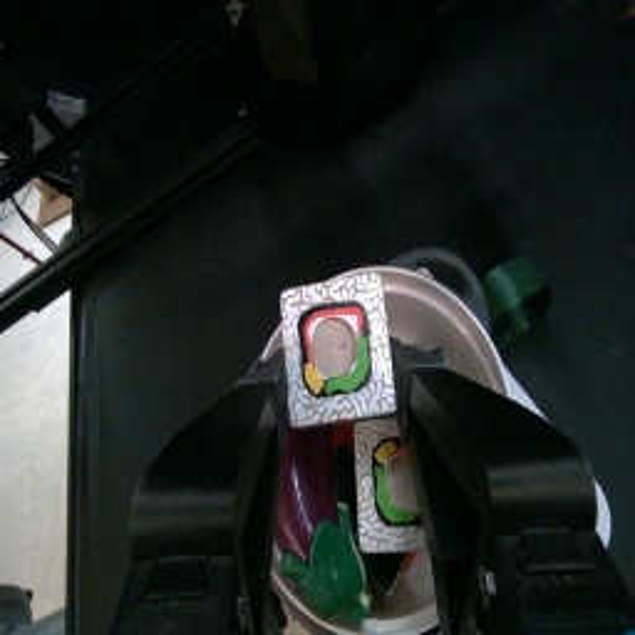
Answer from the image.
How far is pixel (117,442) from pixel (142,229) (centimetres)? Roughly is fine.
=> approx 18 centimetres
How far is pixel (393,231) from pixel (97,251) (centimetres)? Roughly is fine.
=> approx 33 centimetres
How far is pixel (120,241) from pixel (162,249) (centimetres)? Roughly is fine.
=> approx 7 centimetres
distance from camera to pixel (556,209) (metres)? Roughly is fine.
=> About 0.26 metres from the camera.
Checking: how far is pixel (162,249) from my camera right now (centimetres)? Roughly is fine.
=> The camera is 40 centimetres from pixel (162,249).
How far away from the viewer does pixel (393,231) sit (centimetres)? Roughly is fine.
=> It's roughly 30 centimetres from the lens.
